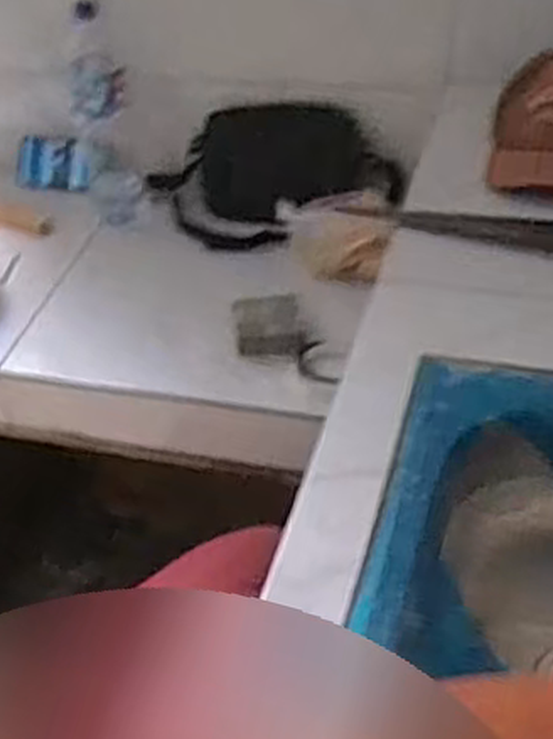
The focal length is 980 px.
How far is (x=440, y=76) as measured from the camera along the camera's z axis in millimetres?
1495

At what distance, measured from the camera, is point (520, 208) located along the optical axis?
1171 millimetres

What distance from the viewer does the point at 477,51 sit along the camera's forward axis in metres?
1.479

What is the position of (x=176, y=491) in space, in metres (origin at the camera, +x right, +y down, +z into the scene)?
(-0.206, 0.252, 1.990)

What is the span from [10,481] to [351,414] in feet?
3.432

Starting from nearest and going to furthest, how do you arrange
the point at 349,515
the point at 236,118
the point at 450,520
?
the point at 349,515
the point at 450,520
the point at 236,118

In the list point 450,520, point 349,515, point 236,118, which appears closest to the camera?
point 349,515

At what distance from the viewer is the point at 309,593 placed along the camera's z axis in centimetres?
73.3

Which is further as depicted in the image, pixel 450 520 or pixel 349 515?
pixel 450 520

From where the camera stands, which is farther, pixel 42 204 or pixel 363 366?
pixel 42 204

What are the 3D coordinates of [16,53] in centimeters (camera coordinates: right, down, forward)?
(-44.2, -52.7, 170.8)

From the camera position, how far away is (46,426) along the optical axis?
4.505ft

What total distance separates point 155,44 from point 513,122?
0.621 metres

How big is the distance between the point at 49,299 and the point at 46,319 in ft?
0.132

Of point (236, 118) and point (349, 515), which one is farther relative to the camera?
point (236, 118)

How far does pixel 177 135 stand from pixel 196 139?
33mm

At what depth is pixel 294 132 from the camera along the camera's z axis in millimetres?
1596

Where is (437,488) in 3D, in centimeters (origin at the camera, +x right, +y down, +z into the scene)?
(13.9, 10.5, 85.8)

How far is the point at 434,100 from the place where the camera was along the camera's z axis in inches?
59.21

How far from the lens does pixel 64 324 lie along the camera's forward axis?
1412 millimetres

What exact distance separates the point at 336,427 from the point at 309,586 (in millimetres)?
180

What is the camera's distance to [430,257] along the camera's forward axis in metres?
1.072

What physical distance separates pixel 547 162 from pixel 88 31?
2.230 feet
